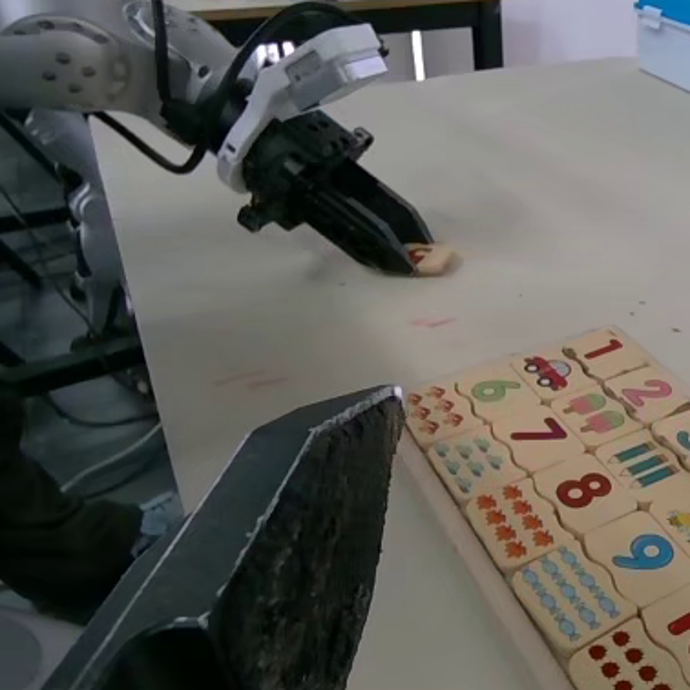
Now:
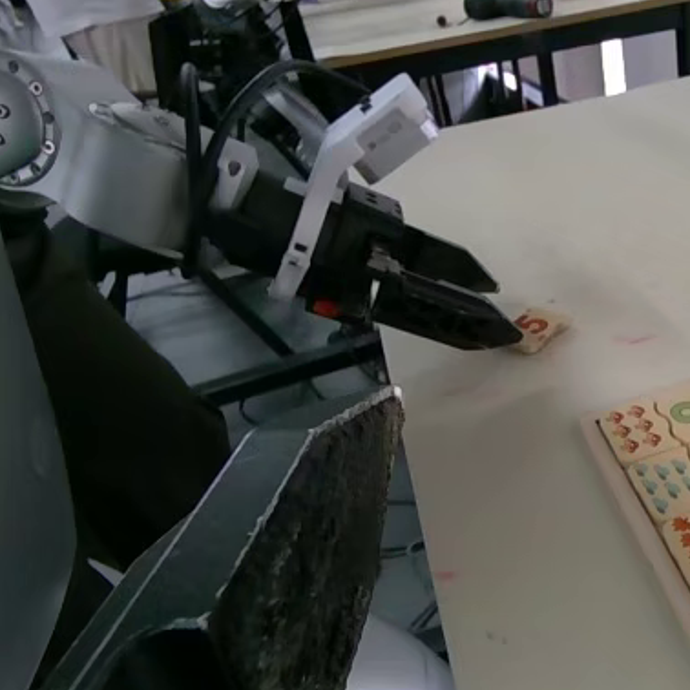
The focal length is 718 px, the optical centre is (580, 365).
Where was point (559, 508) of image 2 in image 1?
hidden
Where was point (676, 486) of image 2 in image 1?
[479, 464]
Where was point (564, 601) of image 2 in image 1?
hidden
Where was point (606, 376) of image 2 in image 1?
[405, 358]
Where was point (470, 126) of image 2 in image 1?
hidden
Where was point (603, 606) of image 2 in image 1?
[405, 593]
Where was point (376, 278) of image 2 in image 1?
moved
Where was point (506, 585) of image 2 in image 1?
hidden
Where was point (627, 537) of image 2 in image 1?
[429, 519]
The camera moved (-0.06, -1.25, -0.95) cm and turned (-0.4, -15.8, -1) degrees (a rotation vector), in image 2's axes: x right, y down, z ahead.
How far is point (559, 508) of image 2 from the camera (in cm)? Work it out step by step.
In image 1: hidden, so can't triangulate
Depth ≈ 29.8 cm
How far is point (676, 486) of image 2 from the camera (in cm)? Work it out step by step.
In image 1: (479, 464)
Lens distortion: small
Corrected for the turn = (479, 464) rotated by (0.4, 15.8, 1) degrees = (677, 459)
Disparity in y = 459 − 486 = -27 px
Pixels from centre = 459 − 365 = 94 px
Depth = (focal length × move down − pixels from centre × move ahead) ÷ disparity = (718 × (-1.25) − 94 × (-0.95)) ÷ (-27) = (-897.5 − (-89.3)) ÷ (-27) = -808.2 ÷ (-27) = 29.9 cm
